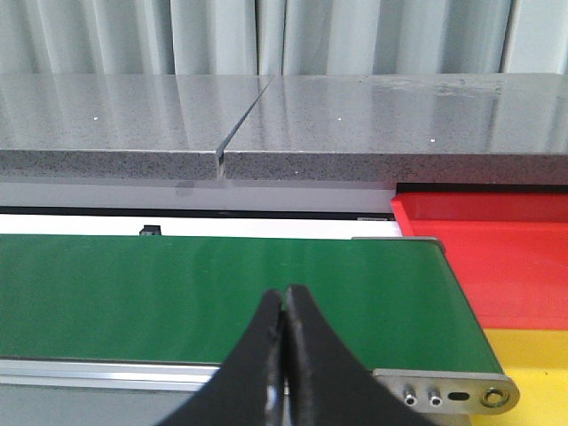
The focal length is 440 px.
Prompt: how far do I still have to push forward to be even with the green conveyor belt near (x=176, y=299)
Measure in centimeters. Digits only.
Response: 17.3

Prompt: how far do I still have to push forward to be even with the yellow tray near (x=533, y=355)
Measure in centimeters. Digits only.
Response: 18.2

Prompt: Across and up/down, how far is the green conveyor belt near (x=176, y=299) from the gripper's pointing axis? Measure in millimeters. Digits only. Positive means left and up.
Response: 80, -105

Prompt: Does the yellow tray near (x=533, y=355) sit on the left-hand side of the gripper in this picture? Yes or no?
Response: no

